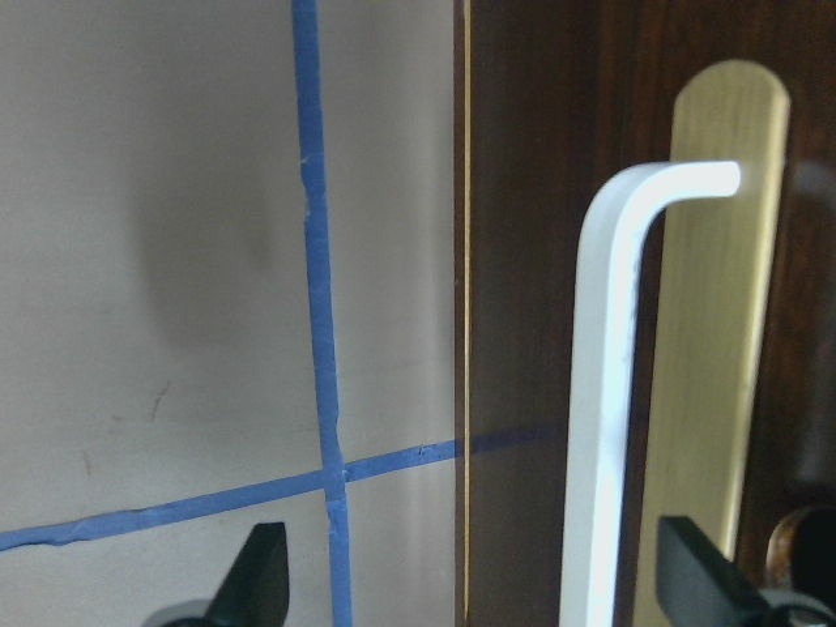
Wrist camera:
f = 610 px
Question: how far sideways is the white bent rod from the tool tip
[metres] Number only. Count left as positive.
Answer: -0.031

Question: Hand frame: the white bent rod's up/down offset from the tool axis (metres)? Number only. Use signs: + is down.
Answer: -0.085

